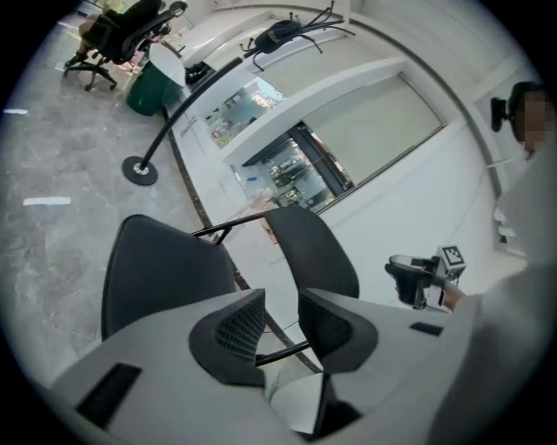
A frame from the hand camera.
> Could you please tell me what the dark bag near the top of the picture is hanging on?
The dark bag is hanging on the black coat stand.
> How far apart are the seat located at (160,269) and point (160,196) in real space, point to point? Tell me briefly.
Approximately 78.7 centimeters.
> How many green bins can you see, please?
There is one green bin.
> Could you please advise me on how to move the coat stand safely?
Grip it firmly by the pole and keep it upright, taking care that the bag hanging near its top doesn't swing or slip off.
